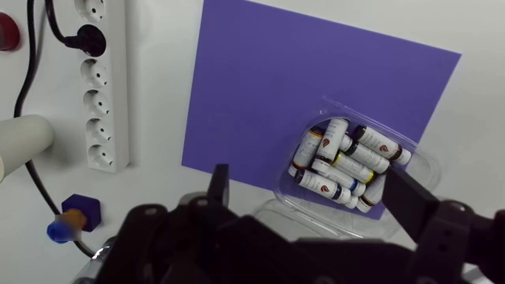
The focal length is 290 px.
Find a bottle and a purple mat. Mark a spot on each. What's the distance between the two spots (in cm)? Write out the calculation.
Bottle: at (332, 139), depth ≈ 37.6 cm
Purple mat: at (252, 90), depth ≈ 40.4 cm
Difference across the image ≈ 12.5 cm
Depth difference = 40.4 - 37.6 = 2.8 cm
Straight-line distance = √(difference across the image² + depth difference²) = √(12.5² + 2.8²) = 12.8 cm
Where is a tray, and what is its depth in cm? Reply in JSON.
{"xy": [421, 167], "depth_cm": 41.3}
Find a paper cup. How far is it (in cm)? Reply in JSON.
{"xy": [23, 135], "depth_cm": 41.2}
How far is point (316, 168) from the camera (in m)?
0.385
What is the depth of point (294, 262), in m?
0.076
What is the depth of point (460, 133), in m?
0.388
